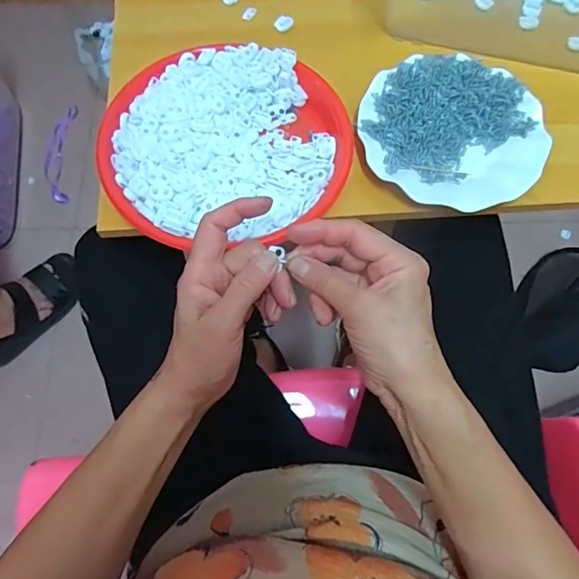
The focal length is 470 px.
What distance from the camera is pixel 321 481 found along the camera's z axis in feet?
1.282

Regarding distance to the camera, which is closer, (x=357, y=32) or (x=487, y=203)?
(x=487, y=203)

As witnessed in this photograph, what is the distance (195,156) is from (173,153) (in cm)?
2.0

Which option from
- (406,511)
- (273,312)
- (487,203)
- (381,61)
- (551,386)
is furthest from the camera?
(551,386)

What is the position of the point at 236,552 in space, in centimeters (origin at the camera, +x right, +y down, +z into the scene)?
(-3.6, 17.6, 32.0)

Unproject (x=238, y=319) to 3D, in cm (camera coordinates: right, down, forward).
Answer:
(-3.3, 1.9, 30.1)

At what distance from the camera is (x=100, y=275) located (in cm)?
50.2

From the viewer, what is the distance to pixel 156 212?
405 mm

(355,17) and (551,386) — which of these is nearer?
(355,17)

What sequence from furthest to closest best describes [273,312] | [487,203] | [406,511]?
1. [487,203]
2. [406,511]
3. [273,312]

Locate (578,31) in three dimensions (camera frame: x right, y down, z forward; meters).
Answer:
(0.325, -0.290, 0.522)

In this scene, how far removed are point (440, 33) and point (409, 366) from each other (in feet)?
1.433

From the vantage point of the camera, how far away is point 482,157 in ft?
1.536

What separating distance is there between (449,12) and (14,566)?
656mm

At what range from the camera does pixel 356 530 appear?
13.23 inches

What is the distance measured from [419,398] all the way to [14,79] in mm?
1106

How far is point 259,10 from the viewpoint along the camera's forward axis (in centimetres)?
52.8

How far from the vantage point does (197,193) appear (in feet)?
1.391

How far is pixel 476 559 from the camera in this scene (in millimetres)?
297

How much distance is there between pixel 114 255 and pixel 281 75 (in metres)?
0.257

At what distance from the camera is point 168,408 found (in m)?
0.312

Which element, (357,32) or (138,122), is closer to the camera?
(138,122)

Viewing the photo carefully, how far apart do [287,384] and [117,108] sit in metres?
0.367
